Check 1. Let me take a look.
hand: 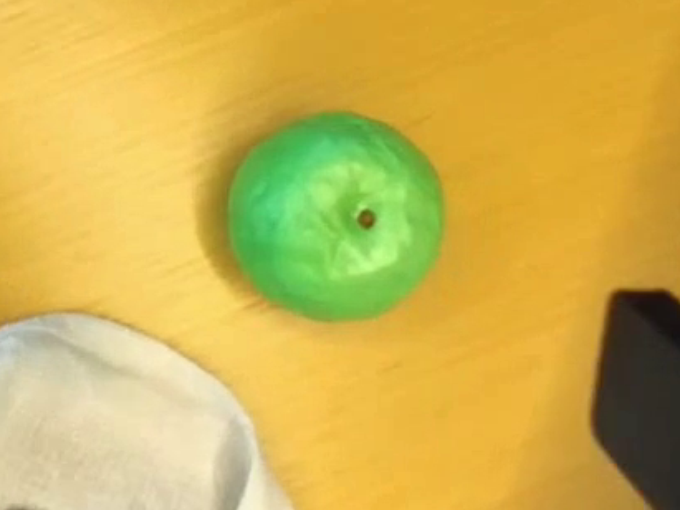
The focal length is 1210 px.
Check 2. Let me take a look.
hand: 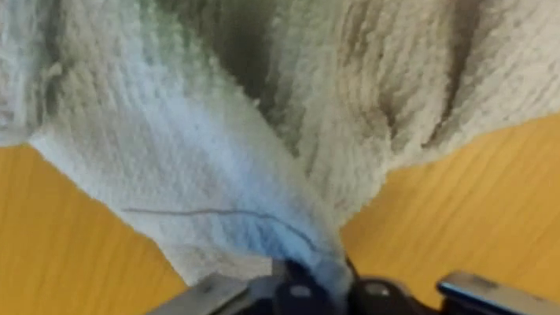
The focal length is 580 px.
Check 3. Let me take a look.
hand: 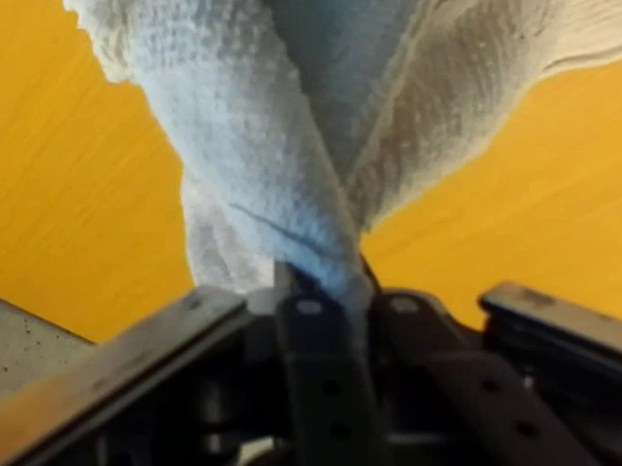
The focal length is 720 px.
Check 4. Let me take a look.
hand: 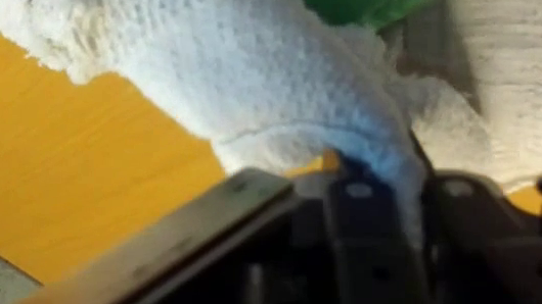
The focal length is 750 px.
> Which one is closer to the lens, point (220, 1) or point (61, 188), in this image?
Point (220, 1), I think.
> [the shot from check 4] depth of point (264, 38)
Roughly 0.163 metres from the viewpoint.
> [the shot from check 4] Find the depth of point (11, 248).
Approximately 0.607 metres.
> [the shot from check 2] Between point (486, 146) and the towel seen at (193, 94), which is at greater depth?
Point (486, 146), by depth.
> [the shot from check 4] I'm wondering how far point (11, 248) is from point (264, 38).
Around 0.501 metres, point to point.
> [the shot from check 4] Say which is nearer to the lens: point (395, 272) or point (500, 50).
Point (395, 272) is closer.
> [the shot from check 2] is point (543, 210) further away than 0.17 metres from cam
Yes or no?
Yes.
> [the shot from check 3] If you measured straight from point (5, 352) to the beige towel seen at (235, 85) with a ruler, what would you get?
roughly 0.454 metres
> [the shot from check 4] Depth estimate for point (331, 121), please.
Roughly 0.156 metres from the viewpoint.
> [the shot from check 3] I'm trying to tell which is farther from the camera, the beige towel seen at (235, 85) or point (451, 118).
Point (451, 118) is more distant.
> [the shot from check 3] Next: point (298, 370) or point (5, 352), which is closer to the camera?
Pretty sure it's point (298, 370).
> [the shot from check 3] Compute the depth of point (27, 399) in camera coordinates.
0.096 metres, roughly.
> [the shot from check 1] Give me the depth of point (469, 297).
Estimated at 0.520 metres.
